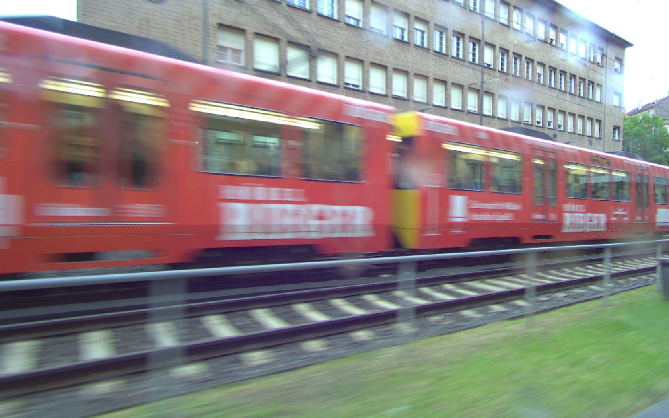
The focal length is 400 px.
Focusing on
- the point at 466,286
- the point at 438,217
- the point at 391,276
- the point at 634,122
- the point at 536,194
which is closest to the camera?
the point at 466,286

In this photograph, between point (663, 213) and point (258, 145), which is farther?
point (663, 213)

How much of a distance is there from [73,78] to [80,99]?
28 cm

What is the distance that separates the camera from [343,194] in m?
7.67

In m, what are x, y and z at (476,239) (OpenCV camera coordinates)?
(3.61, 0.74, 9.97)

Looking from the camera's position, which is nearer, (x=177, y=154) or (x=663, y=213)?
(x=177, y=154)

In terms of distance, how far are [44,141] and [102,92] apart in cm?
94

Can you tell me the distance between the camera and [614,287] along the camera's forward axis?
25.2 ft

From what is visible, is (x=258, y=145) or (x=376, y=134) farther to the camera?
(x=258, y=145)

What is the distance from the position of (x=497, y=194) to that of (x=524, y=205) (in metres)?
1.29

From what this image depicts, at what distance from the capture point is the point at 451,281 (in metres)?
8.11

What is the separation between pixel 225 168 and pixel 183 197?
0.79 m

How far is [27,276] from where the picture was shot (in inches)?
204

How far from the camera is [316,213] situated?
7.32 metres

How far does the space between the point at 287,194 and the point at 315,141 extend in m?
1.11

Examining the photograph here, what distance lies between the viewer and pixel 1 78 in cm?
649

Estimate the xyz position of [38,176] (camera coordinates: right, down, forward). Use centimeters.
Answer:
(-372, -40, 509)

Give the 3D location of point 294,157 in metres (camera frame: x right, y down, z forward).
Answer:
(-0.72, -0.90, 7.21)

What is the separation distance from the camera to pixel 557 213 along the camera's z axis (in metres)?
12.1

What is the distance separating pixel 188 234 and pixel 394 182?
4.27 meters

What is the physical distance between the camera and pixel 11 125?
191 inches

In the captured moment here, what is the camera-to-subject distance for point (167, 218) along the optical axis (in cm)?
592

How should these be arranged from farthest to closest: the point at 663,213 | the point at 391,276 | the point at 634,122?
the point at 634,122, the point at 663,213, the point at 391,276
